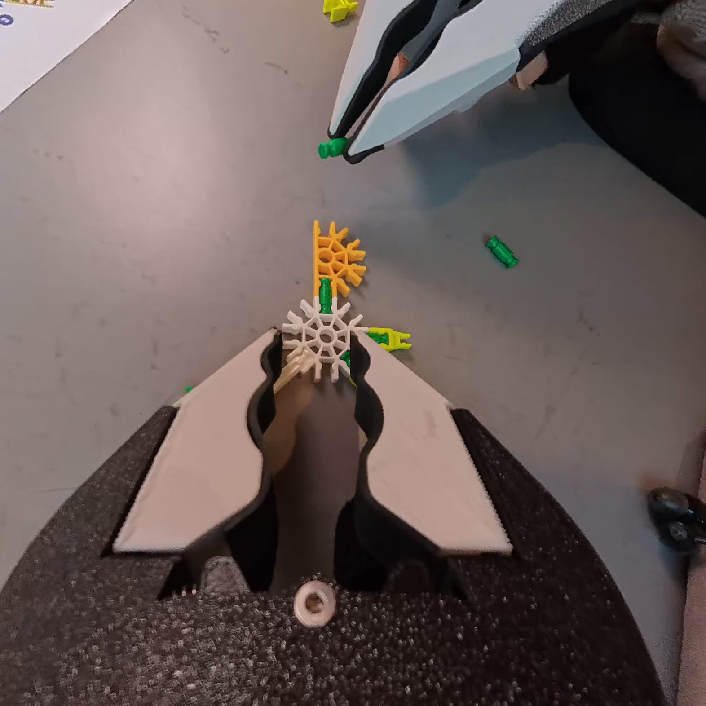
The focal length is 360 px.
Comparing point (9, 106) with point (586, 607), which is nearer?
point (586, 607)

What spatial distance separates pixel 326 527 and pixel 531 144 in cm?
23.9

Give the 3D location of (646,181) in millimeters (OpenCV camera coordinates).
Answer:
(174, -102, 244)

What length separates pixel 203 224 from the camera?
0.162m

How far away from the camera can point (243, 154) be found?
0.586 ft

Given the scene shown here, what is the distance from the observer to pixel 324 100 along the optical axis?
0.202 metres

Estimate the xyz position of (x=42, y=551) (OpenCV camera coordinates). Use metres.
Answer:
(-0.054, 0.034, 0.055)

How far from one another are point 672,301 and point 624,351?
4.9 centimetres

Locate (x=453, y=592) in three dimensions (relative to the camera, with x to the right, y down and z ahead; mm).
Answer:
(17, 42, 62)

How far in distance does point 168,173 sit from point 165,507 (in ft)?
0.521

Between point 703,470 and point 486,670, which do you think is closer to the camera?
point 486,670

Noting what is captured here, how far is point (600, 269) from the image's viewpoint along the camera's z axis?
213 mm

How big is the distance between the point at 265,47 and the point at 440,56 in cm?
12.0

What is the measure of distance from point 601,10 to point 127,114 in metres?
0.188

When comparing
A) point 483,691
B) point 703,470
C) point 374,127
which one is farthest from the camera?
point 703,470

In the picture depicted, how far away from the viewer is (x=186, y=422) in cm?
8.6

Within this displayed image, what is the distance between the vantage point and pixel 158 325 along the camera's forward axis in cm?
14.3

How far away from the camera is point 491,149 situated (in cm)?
22.1

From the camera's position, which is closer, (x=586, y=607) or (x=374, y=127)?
(x=586, y=607)

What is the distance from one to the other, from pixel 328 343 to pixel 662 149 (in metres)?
0.235

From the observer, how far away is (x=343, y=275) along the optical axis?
17.1 centimetres

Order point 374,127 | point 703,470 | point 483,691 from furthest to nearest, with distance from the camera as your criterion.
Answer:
point 703,470, point 374,127, point 483,691

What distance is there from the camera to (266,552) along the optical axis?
126mm
